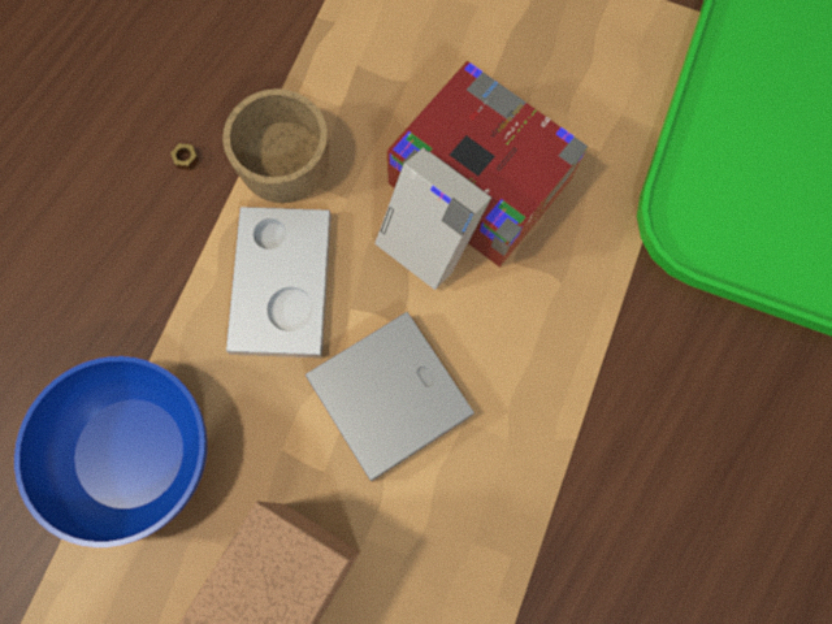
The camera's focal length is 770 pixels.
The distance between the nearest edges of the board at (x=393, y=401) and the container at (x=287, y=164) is 0.11 meters.
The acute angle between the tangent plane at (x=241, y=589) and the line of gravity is 90°.
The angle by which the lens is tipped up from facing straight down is 15°.
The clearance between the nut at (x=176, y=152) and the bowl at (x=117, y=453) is 0.15 meters.
